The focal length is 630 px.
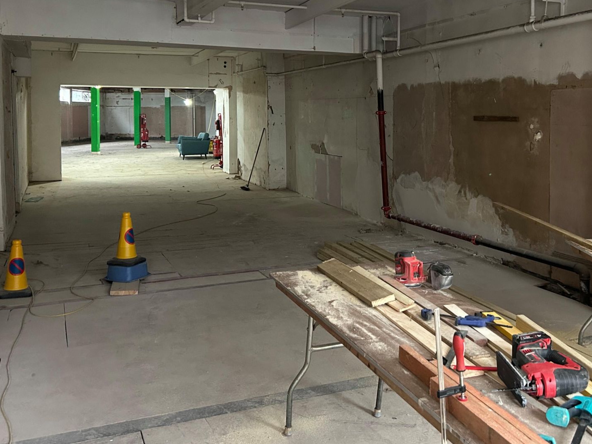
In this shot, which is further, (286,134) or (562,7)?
(286,134)

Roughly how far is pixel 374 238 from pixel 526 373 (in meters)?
5.56

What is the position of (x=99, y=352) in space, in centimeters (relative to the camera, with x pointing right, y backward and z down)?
(-118, -388, 79)

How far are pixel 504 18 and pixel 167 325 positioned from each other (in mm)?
3948

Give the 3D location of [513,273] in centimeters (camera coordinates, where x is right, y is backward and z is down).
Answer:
(195, -552, 46)

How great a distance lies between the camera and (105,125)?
28.4m

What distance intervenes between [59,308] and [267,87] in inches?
282

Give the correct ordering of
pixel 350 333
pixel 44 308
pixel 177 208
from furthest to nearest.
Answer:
pixel 177 208
pixel 44 308
pixel 350 333

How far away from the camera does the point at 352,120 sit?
28.0ft

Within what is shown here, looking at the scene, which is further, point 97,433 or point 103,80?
point 103,80

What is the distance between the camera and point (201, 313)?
462 cm

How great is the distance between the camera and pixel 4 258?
6.30 meters

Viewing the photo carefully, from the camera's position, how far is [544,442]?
1.36 m

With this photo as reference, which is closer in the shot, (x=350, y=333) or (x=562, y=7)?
(x=350, y=333)

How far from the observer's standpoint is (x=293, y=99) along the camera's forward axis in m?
10.7

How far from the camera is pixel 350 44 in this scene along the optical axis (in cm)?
764

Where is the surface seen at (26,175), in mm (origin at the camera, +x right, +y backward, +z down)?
(-4816, -11616, -826)

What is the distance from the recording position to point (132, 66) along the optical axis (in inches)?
553

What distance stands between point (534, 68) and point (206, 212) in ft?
16.9

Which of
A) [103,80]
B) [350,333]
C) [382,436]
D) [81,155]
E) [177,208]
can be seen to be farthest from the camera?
[81,155]

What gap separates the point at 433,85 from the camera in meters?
6.65

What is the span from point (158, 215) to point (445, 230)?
4074 millimetres

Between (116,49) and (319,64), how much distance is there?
222 inches
